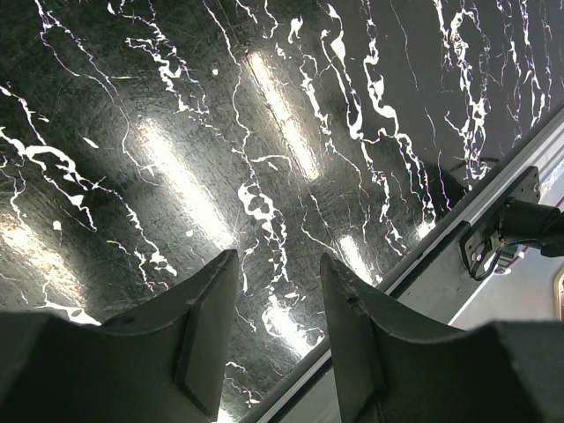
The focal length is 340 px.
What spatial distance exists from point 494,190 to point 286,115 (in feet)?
1.22

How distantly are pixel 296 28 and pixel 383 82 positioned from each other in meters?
0.11

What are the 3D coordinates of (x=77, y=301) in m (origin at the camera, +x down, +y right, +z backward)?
(0.062, -0.147, -0.243)

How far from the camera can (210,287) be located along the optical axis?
9.9cm

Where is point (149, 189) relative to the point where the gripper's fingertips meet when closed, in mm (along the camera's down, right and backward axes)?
(-38, -96, -102)

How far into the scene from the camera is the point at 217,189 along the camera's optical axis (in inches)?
10.98

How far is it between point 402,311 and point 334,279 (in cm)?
3.9

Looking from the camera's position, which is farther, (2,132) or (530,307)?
(530,307)

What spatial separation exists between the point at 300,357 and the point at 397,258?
0.16 meters

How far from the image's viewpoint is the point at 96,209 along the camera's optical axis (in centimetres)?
23.6

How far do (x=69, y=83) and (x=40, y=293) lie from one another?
0.458 feet

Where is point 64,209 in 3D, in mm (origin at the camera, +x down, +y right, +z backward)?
(-4, -146, -227)

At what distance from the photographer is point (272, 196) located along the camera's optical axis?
30.7cm

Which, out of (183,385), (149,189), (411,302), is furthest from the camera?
(411,302)

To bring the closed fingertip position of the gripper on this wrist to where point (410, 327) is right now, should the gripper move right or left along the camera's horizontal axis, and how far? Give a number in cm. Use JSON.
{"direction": "right", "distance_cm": 2.8}

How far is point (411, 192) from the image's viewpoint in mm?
404

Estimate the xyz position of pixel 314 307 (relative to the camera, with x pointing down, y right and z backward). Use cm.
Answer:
(9.8, 3.3, -36.3)

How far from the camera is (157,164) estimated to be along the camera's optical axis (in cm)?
25.1

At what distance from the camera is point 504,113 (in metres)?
0.47

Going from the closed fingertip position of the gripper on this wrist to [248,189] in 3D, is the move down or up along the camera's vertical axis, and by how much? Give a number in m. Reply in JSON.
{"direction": "up", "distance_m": 0.040}

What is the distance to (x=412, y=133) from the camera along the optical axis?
38.4 cm

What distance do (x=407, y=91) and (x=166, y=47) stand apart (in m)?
0.25

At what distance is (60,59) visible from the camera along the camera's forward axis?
0.21 metres

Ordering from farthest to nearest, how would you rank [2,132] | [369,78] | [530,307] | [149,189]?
[530,307], [369,78], [149,189], [2,132]

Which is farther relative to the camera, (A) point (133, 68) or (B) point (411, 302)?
(B) point (411, 302)

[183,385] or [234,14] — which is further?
[234,14]

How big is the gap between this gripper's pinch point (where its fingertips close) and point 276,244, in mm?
172
